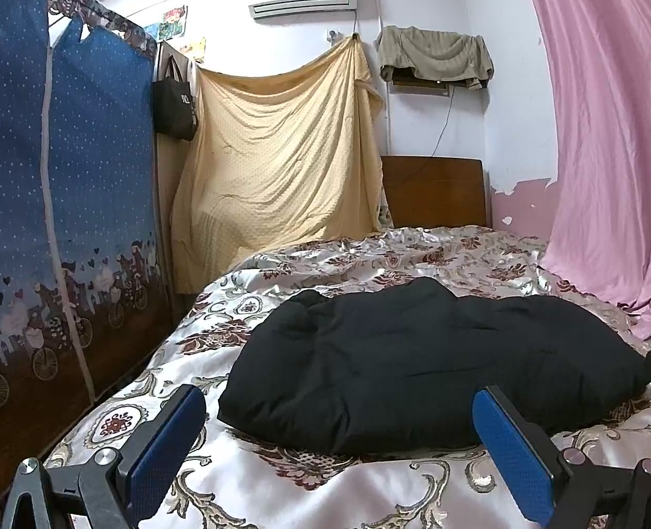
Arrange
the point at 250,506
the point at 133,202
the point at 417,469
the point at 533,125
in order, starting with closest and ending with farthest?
the point at 250,506, the point at 417,469, the point at 133,202, the point at 533,125

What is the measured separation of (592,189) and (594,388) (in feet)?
3.222

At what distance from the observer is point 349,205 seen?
183.6 centimetres

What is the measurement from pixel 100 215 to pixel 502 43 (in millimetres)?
2348

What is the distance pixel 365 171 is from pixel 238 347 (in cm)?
172.6

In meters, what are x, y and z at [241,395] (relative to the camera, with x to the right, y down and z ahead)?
(-0.079, 0.120, 0.274)

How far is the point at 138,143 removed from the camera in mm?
1134

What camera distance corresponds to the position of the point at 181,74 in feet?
4.938

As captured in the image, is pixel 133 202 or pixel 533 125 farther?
pixel 533 125

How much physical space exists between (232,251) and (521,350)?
4.595ft

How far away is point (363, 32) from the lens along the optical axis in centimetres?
190.0

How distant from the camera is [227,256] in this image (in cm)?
151.4

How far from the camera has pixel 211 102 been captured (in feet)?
5.631

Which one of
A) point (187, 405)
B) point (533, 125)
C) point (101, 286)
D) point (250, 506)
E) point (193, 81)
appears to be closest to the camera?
point (187, 405)

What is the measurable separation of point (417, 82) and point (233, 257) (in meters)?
1.684

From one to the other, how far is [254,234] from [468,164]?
1.503 m

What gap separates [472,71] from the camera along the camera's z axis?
1.764 m

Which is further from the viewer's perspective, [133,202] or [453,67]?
[453,67]

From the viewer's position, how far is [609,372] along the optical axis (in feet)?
0.832

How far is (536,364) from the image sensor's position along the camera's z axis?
0.274m

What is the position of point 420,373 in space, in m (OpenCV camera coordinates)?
(0.091, 0.104, 0.286)

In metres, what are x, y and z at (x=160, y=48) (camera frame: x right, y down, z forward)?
(-0.905, -1.203, 1.294)

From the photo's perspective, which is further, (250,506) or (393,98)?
(393,98)
